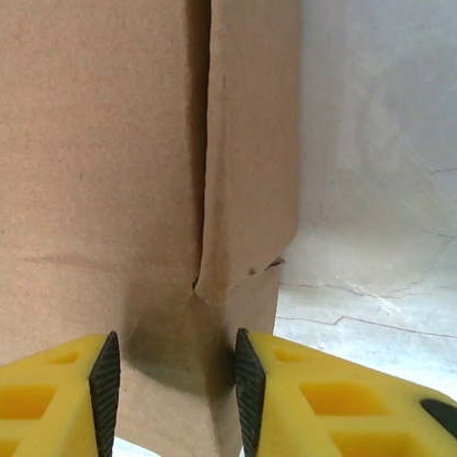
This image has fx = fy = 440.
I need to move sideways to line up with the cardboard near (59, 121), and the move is 2.5 cm to the left.
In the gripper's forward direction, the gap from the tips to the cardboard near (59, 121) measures 2.1 cm.
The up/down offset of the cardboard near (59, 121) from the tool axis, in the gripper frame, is 4.5 cm up.
